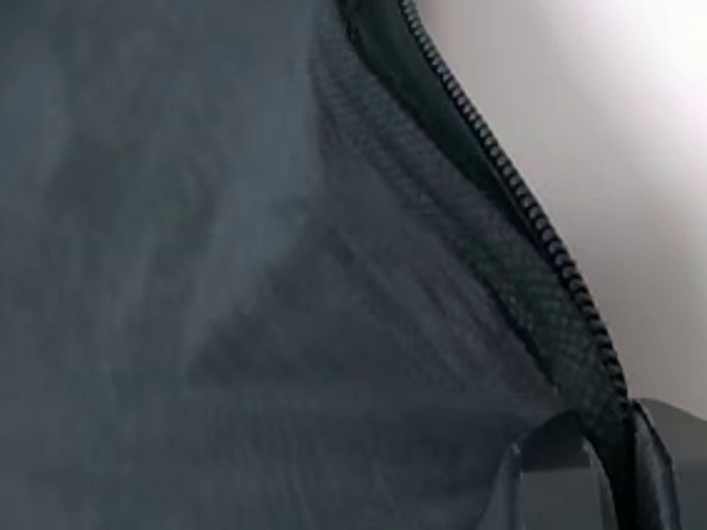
Prompt: what's the real distance the surface at (123, 21) to the surface at (195, 277)
[A] 9.9 centimeters [B] 6.5 centimeters
Response: B

Prompt: Depth reading at the surface at (344, 491)?
[A] 7.8 centimeters [B] 11.5 centimeters [C] 5.4 centimeters
Response: B

Prompt: The surface at (88, 284) is how far from the camera?
[A] 17.1 centimeters [B] 9.7 centimeters
Response: A

Prompt: Next, the distance between the surface at (344, 491) and the surface at (18, 469).
[A] 12.1 centimeters [B] 21.0 centimeters [C] 36.5 centimeters [D] 7.0 centimeters
Response: D

Prompt: What's the camera depth reading for the surface at (123, 21)?
[A] 41.5 centimeters [B] 28.1 centimeters [C] 19.1 centimeters
Response: C

Prompt: Work out how far the surface at (195, 277) is from the camera's viewpoint.
[A] 8.4 centimeters [B] 26.4 centimeters [C] 4.7 centimeters [D] 14.9 centimeters
Response: D

Prompt: depth check: the surface at (18, 469) vs the surface at (128, 41), which is farther
[A] the surface at (128, 41) [B] the surface at (18, 469)
Response: A

Prompt: Measure the straight-line distance from the surface at (379, 187) to the surface at (128, 41).
[A] 8.5 centimeters [B] 13.8 centimeters
Response: A

